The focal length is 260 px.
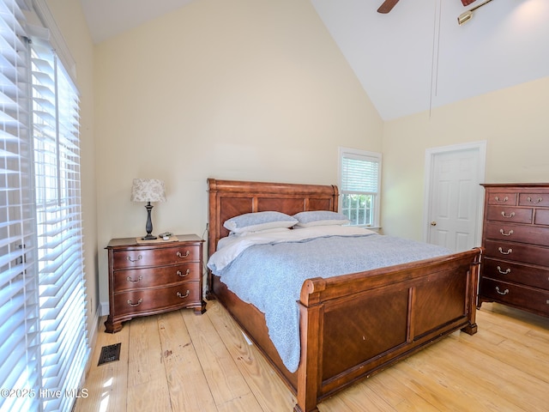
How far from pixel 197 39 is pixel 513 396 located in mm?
4153

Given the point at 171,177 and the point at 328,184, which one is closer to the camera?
the point at 171,177

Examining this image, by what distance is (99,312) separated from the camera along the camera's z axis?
2.50 metres

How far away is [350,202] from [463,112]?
78.1 inches

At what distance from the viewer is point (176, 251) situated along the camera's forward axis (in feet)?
8.29

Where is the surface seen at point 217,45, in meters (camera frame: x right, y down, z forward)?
(-0.68, -1.90, 3.06)

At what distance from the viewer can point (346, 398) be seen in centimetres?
163

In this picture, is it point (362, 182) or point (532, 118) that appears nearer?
point (532, 118)

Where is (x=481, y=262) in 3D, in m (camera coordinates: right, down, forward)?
(2.32, 0.63, 2.89)

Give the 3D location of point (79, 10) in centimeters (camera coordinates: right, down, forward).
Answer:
(-141, -141, 187)

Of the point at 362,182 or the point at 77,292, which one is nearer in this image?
the point at 77,292

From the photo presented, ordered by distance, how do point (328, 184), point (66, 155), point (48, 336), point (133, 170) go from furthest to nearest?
point (328, 184) > point (133, 170) > point (66, 155) > point (48, 336)

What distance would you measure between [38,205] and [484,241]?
12.6ft

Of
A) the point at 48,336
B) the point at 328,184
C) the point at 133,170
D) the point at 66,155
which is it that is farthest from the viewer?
the point at 328,184

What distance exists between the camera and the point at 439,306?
6.90 feet

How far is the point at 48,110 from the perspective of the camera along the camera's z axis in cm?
123

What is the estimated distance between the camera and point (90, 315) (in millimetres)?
2051

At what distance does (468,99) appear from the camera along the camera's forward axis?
11.4ft

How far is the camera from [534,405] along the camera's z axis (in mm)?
1584

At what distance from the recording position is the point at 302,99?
3730mm

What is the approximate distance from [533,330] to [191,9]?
15.9 feet

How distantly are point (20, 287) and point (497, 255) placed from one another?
3.78 metres

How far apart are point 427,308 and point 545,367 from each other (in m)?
0.93
